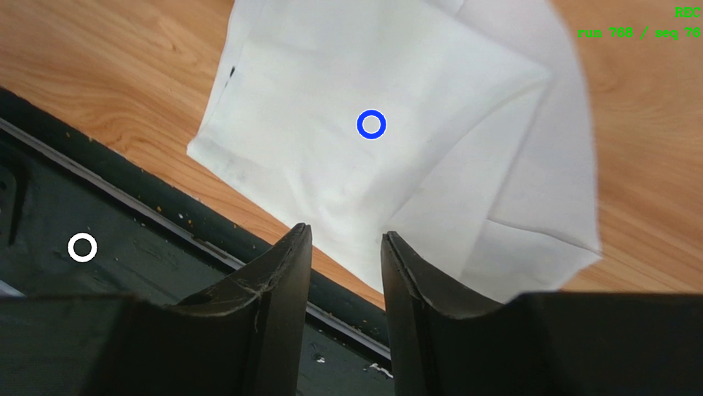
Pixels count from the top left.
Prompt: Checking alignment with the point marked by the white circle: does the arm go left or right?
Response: Left

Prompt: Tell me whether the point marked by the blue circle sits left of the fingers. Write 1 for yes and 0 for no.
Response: 0

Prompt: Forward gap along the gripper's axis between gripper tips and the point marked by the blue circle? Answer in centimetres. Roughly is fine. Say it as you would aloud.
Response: Seven centimetres

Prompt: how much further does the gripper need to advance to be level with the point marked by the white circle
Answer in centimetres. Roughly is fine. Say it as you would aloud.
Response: Five centimetres

